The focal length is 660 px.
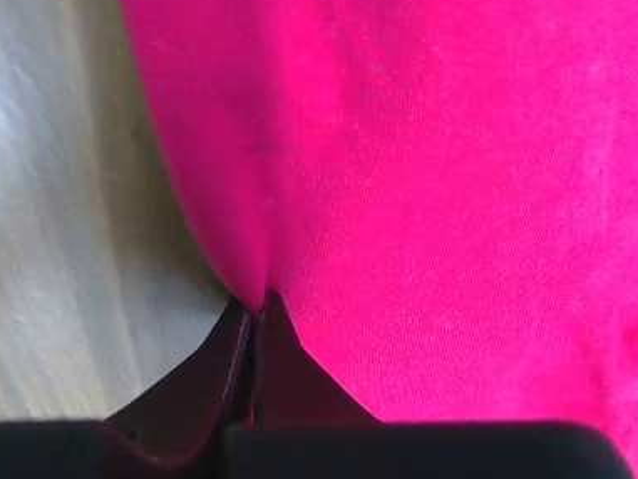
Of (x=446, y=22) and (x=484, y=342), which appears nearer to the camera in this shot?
(x=446, y=22)

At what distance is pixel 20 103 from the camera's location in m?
0.12

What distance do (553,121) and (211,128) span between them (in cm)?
7.5

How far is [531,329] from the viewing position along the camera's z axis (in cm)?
17.4

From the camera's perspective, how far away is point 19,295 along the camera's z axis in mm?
136

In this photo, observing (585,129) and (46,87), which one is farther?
(585,129)

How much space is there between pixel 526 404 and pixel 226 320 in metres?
0.11

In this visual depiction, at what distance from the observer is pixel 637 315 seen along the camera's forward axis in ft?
0.59

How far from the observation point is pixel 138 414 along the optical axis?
81mm

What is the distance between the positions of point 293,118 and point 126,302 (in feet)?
0.18

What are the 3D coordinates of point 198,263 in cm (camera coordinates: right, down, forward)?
(-2.6, 0.5, 14.3)

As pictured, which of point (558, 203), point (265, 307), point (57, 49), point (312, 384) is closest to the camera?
point (312, 384)

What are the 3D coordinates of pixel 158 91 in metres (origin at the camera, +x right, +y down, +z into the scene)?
(-0.030, -0.028, 0.121)

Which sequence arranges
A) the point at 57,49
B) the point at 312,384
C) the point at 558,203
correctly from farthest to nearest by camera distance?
1. the point at 558,203
2. the point at 57,49
3. the point at 312,384

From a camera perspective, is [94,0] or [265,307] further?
[265,307]

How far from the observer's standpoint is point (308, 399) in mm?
87

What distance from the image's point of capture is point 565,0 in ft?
0.44

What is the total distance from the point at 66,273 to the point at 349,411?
0.08 m

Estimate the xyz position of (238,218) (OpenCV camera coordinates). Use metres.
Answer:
(-0.017, -0.004, 0.138)

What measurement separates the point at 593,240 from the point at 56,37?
129 mm

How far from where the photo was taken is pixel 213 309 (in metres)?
0.15

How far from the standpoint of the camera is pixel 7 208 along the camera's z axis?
125 mm

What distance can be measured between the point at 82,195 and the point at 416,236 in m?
0.07
